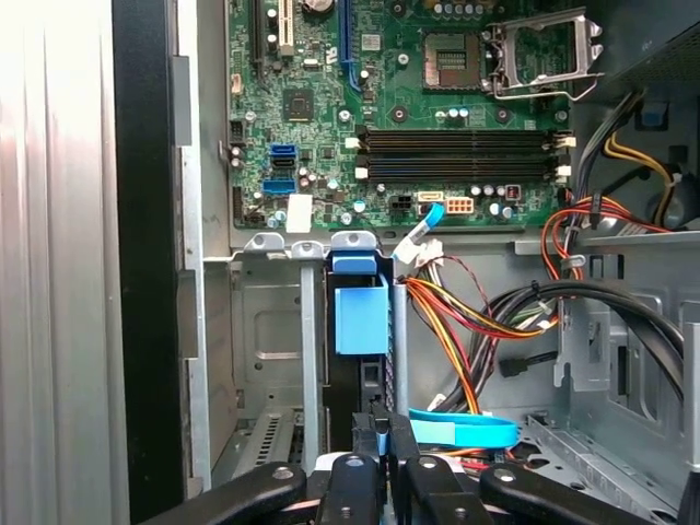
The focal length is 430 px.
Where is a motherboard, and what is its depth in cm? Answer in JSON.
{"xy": [368, 109], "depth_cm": 30.6}
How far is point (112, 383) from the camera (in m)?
0.32
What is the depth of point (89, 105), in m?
0.32
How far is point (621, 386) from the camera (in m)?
0.33
